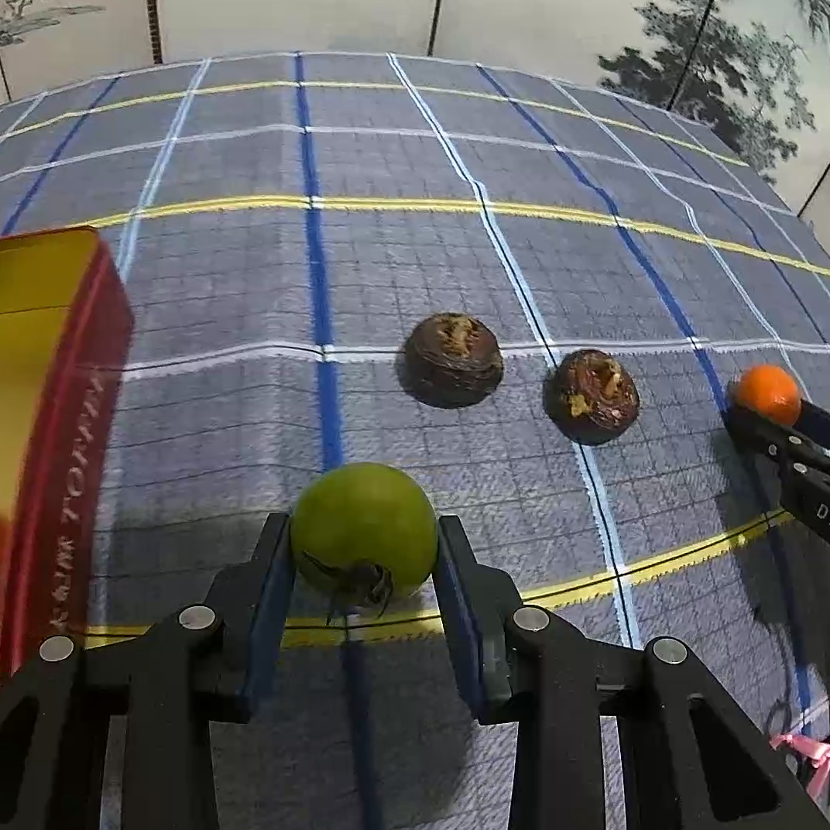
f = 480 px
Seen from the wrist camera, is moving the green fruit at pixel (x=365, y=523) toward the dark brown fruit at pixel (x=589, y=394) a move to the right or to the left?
right
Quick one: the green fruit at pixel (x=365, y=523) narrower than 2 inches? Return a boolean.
true
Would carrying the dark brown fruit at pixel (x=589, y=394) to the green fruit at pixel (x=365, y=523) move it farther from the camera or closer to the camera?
closer
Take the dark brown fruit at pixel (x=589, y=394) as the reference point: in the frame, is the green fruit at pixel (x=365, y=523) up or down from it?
down
